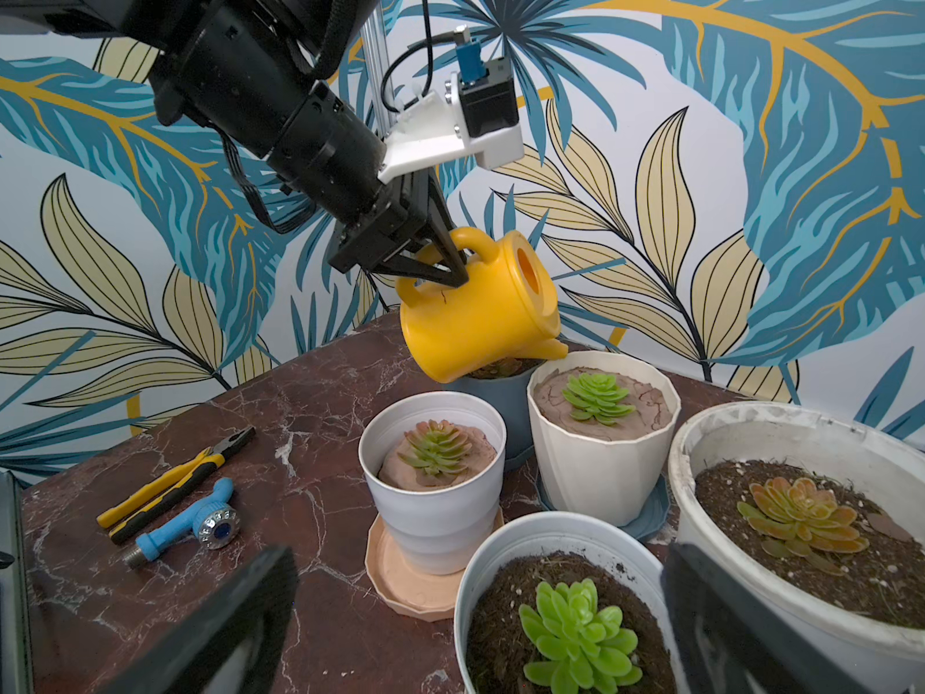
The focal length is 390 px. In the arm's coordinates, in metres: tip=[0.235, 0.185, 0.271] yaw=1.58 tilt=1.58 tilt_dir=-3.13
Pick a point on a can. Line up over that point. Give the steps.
Can: at (472, 312)
Going straight down, the gripper lands: below the image
Error right in the image: about -0.009 m
Error up in the image: about 0.235 m
Image right, in the arm's axes = (cos(yaw), sin(yaw)) = (cos(1.58), sin(1.58)) = (-0.009, 1.000)
Image up, in the arm's axes = (-sin(yaw), cos(yaw)) = (-1.000, -0.009)
Move = error right * image right + error up * image up = -0.009 * (-0.009, 1.000) + 0.235 * (-1.000, -0.009) = (-0.235, -0.011) m
New position = tip + move = (0.235, 0.185) + (-0.235, -0.011) = (0.000, 0.174) m
Distance to move = sqrt((-0.235)^2 + (-0.011)^2) = 0.235 m
Lined up already (within 0.02 m)? 0.235 >= 0.02, so no
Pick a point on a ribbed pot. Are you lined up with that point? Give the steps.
Ribbed pot: at (603, 474)
Going straight down, the gripper lands: below the image
Error right in the image: about 0.093 m
Error up in the image: about 0.186 m
Image right, in the arm's axes = (cos(yaw), sin(yaw)) = (cos(1.58), sin(1.58)) = (-0.009, 1.000)
Image up, in the arm's axes = (-sin(yaw), cos(yaw)) = (-1.000, -0.009)
Move = error right * image right + error up * image up = 0.093 * (-0.009, 1.000) + 0.186 * (-1.000, -0.009) = (-0.187, 0.091) m
New position = tip + move = (0.235, 0.185) + (-0.187, 0.091) = (0.048, 0.276) m
Distance to move = sqrt((-0.187)^2 + 0.091^2) = 0.208 m
Lined up (within 0.02 m)? 0.208 >= 0.02, so no
